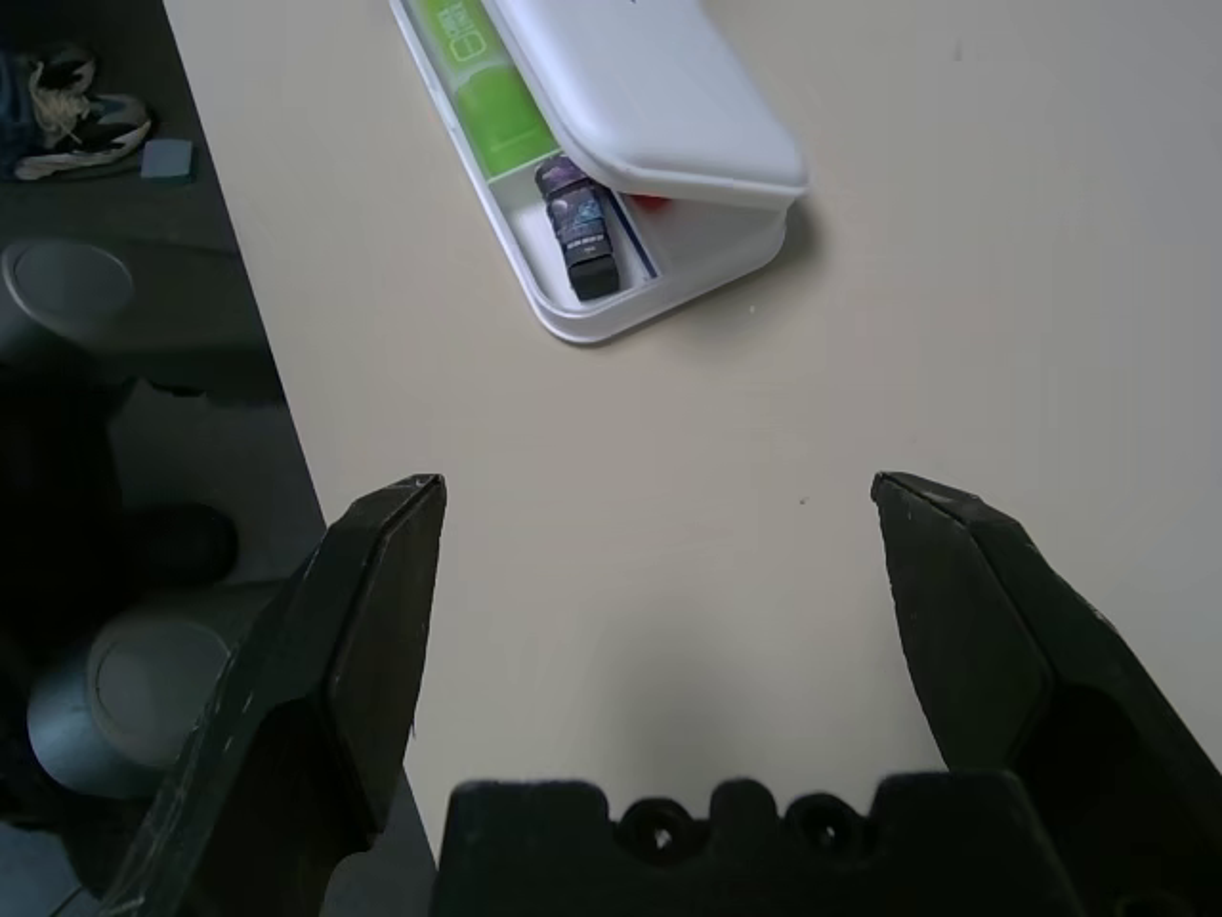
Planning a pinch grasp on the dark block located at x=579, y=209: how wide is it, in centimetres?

1.7 cm

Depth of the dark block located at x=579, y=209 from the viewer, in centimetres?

24.2 cm

